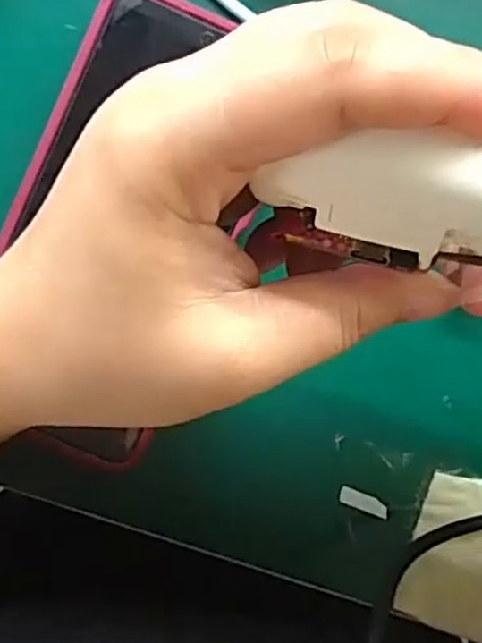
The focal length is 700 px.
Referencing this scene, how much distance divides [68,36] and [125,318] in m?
0.163

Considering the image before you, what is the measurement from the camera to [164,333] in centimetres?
14.7

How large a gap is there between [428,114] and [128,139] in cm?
5.6

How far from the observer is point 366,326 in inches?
6.41

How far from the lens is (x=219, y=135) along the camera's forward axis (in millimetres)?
128

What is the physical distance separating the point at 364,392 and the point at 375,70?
0.175 meters

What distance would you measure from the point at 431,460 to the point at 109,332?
17.7cm

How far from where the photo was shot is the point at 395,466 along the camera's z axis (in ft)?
0.925

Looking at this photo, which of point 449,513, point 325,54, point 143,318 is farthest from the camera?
point 449,513

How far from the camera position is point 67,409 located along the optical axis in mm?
162

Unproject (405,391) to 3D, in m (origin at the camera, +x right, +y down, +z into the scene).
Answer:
(0.064, 0.027, 0.280)

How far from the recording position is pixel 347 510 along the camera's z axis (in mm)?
285

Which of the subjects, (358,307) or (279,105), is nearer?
(279,105)

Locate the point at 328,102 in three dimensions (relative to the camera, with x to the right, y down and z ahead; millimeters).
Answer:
(15, -39, 124)

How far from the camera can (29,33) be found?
25.9cm

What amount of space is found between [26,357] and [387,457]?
0.169 metres

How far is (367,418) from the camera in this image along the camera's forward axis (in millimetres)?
281

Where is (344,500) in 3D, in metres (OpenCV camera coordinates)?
(0.040, 0.070, 0.282)

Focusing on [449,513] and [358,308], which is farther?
[449,513]

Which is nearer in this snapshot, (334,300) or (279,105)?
(279,105)

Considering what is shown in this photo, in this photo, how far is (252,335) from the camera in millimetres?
151

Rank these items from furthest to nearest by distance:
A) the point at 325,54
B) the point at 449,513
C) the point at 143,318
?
the point at 449,513 > the point at 143,318 > the point at 325,54

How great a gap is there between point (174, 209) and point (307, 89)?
3.4cm
